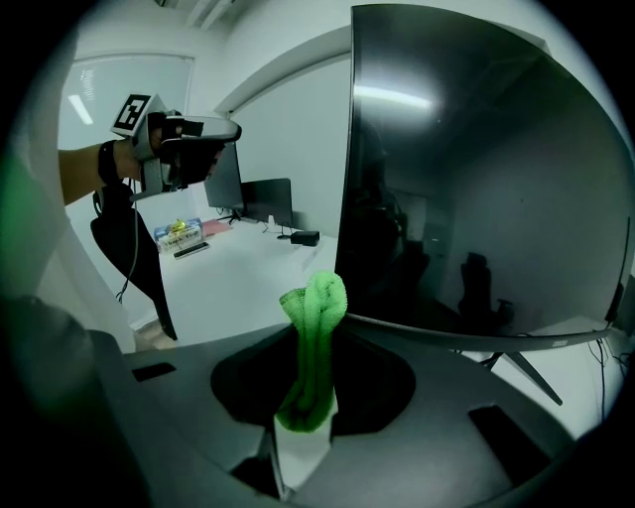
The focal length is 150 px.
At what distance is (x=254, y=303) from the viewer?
1.038 ft

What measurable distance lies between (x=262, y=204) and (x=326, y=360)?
2.949ft

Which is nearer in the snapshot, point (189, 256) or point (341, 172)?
point (189, 256)

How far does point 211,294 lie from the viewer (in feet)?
1.08

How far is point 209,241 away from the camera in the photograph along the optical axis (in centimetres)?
63.6

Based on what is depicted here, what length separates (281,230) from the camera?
771mm

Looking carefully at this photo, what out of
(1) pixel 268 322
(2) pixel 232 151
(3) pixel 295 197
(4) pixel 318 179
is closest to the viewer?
(1) pixel 268 322

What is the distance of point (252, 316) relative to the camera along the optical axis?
283 millimetres

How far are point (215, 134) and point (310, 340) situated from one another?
249mm

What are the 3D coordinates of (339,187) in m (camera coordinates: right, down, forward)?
(0.119, -0.333, 0.766)

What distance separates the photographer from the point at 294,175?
2.928 ft

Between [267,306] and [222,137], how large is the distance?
317mm

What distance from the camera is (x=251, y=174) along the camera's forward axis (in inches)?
43.76

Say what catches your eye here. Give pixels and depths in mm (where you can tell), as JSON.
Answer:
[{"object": "screen", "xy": [477, 179]}, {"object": "folded cloth", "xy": [316, 307], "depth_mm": 93}]

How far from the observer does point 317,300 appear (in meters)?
0.10

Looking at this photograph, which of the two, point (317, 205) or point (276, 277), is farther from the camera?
point (317, 205)

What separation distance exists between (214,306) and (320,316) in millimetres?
327

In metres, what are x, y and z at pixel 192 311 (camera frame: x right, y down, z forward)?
(-0.288, 0.143, 0.274)
